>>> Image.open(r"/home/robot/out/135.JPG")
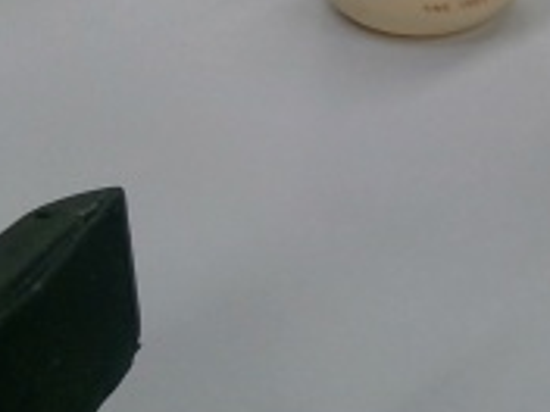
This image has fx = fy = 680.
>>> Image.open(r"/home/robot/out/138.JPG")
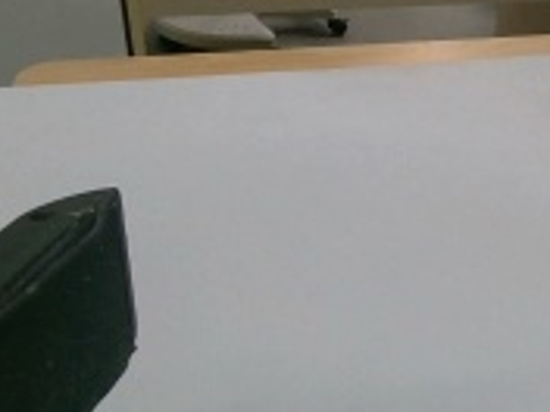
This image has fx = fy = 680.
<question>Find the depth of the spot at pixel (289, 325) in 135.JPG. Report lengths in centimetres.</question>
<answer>22.3 cm</answer>
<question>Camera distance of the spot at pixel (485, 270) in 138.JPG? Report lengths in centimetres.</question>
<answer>27.3 cm</answer>
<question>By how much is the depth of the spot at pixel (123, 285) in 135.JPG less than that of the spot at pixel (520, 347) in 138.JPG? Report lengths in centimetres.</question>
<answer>14.4 cm</answer>
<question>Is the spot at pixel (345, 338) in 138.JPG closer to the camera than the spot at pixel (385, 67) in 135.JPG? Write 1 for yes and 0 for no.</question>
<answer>1</answer>
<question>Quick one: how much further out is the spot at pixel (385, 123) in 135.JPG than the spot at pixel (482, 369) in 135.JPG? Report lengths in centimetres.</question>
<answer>8.5 cm</answer>
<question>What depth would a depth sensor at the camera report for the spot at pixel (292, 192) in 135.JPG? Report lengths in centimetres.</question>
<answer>26.4 cm</answer>
